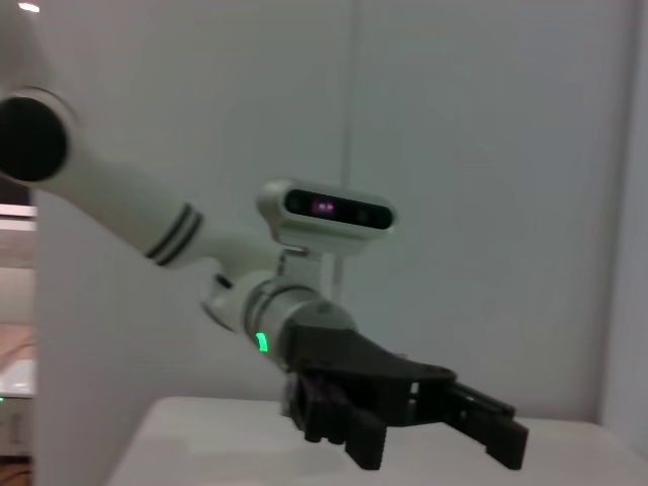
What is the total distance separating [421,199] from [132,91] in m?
0.379

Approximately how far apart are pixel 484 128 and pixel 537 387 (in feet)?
1.173

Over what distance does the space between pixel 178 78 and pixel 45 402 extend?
440mm

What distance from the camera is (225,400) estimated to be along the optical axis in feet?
2.596

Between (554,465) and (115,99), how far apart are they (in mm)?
662

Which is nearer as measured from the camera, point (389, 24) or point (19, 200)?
point (389, 24)

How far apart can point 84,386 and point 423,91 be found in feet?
1.864

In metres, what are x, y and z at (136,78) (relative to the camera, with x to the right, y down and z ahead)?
(-0.231, -0.198, 0.734)

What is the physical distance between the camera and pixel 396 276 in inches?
31.62

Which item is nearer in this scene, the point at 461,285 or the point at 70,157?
the point at 70,157

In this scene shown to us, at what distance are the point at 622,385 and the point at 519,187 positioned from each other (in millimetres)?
281

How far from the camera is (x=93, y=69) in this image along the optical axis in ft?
2.387

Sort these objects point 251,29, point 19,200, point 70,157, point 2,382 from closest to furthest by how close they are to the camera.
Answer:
point 70,157, point 251,29, point 2,382, point 19,200

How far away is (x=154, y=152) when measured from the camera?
2.456ft

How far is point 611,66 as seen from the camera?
2.592 ft

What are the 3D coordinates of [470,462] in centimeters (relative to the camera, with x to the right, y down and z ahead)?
(15.6, 24.3, 69.1)

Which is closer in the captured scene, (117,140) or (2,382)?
(117,140)

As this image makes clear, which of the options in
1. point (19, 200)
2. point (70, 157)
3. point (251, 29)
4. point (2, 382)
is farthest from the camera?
point (19, 200)

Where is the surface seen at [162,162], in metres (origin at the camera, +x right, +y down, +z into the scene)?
(-0.205, -0.101, 0.751)

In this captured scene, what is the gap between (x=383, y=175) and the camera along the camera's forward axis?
0.781 m

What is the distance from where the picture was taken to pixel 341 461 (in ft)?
2.167

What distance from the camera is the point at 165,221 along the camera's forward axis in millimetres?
445

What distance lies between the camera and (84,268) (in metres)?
0.763
